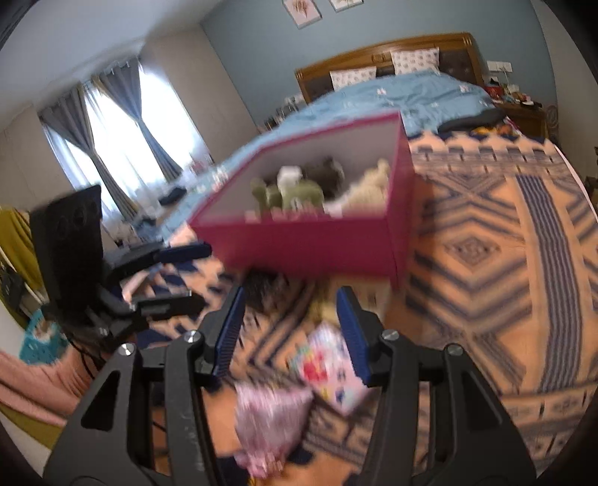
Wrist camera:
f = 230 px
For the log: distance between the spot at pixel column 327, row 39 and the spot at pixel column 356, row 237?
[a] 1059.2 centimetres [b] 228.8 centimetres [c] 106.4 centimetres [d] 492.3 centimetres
[b] 228.8 centimetres
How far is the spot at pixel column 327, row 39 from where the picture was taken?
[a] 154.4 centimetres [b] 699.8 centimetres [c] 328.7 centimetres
[a] 154.4 centimetres
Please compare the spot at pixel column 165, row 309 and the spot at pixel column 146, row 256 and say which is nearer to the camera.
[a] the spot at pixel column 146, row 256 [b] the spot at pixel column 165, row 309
[b] the spot at pixel column 165, row 309
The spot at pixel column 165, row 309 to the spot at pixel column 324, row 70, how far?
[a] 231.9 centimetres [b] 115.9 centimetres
[a] 231.9 centimetres
